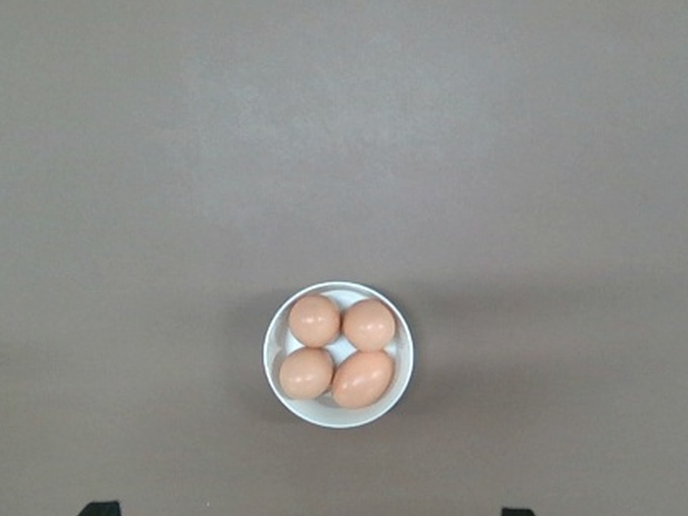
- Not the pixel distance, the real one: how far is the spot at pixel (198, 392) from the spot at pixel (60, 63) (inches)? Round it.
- 12 inches
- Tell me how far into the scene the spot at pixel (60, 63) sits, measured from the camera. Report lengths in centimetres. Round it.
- 54 centimetres
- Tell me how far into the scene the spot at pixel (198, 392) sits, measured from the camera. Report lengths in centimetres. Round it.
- 56 centimetres
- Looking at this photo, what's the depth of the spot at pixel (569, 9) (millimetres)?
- 518 millimetres
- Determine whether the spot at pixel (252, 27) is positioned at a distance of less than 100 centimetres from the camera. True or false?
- true
